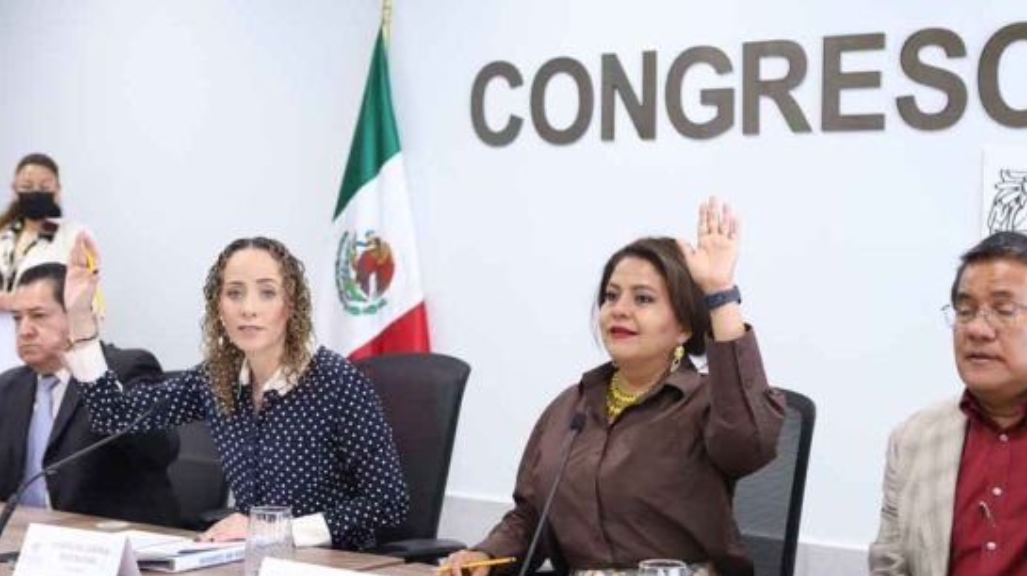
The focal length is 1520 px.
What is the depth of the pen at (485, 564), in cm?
249.2
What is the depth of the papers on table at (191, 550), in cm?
264.8
